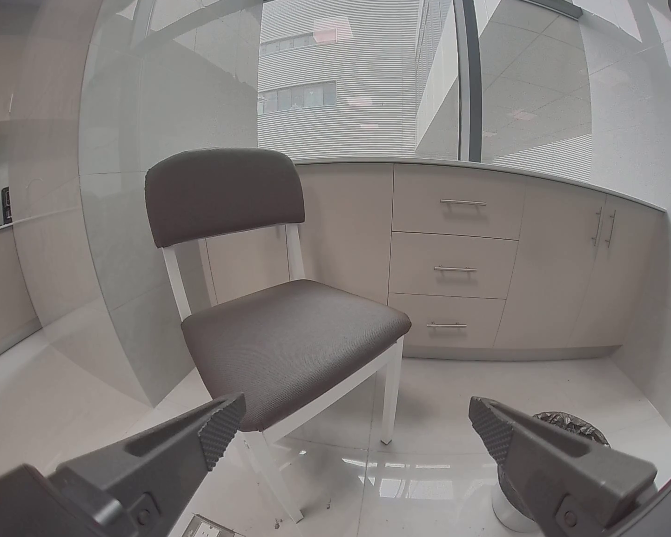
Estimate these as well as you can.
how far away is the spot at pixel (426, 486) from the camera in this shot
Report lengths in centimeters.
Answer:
45.6 centimeters
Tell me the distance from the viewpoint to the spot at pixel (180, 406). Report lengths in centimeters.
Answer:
72.2 centimeters
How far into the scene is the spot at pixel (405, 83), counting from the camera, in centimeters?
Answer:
106.6 centimeters
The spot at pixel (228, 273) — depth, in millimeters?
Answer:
982 millimeters
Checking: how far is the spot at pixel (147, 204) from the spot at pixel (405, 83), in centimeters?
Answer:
130.2 centimeters
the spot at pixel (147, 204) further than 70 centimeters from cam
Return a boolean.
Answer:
false
